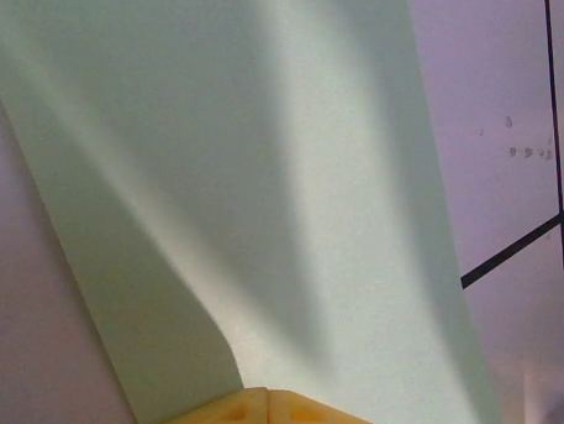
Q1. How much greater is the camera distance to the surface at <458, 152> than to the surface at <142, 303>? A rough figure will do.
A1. 6 cm

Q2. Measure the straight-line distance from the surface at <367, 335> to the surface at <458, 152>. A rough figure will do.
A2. 6 cm

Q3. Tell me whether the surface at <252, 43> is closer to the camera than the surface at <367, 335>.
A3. yes

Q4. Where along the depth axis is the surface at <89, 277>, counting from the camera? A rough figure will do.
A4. 7 cm

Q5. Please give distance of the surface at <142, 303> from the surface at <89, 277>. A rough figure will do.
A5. 1 cm

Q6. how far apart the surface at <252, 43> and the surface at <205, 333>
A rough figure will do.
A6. 5 cm

